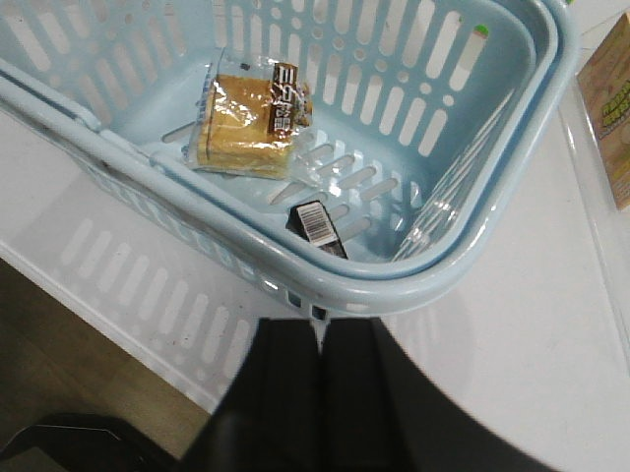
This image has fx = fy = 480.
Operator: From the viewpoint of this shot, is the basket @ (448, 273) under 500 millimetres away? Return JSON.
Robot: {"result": true}
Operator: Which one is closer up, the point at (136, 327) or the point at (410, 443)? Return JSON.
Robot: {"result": "point at (410, 443)"}
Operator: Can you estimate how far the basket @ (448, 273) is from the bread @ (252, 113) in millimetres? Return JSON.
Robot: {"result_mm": 248}
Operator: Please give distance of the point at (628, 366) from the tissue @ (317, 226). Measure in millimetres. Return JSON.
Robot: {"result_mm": 265}
